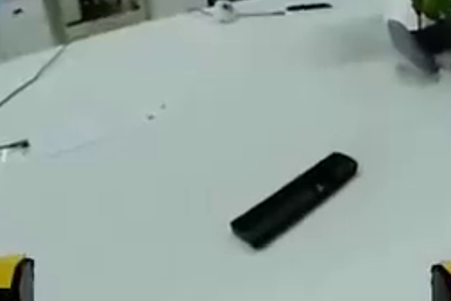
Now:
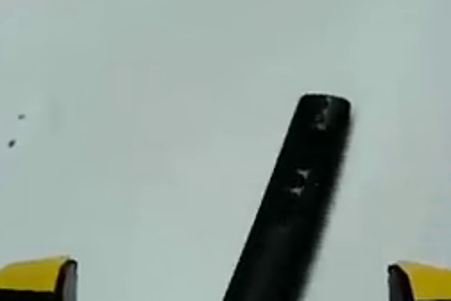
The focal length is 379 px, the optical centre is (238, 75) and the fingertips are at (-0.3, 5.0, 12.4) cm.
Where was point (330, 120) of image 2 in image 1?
[343, 167]
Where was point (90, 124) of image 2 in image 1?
[202, 128]
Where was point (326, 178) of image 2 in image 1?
[325, 194]
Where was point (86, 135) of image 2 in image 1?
[196, 132]
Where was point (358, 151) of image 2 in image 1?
[351, 191]
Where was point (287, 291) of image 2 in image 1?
[270, 233]
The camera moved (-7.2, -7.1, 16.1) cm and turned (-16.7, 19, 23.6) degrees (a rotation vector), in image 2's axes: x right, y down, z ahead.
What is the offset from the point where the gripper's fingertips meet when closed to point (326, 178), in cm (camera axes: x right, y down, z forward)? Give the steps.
Same point in image 1: (325, 194)
Lens distortion: small
Without the rotation = (325, 194) rotated by (16.7, -19, -23.6) degrees = (215, 64)
Shift in y = 64 - 178 = -114 px
Pixels from centre = 64 - 75 = -11 px
Depth = (focal length * move down - pixels from centre * move ahead) / shift = (379 * (-7.1) - (-11) * 16.1) / (-114) = (-2690.9 - (-177.1)) / (-114) = -2513.8 / (-114) = 22.1 cm
Right of the camera: about 5.4 cm
Down from the camera: about 6.2 cm
Offset = (right, down, depth) - fingertips = (5.4, 6.2, 22.1) - (-0.3, 5.0, 12.4) = (5.7, 1.2, 9.7) cm
Between the fingers? no
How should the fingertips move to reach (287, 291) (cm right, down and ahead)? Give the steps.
Same point in image 1: (270, 233)
Lens distortion: too large to triangulate
Depth: about 17.6 cm
Right of the camera: about 2.6 cm
Down from the camera: about 11.3 cm
Offset = (right, down, depth) - fingertips = (2.6, 11.3, 17.6) - (-0.3, 5.0, 12.4) = (2.9, 6.3, 5.2) cm
Between the fingers? no
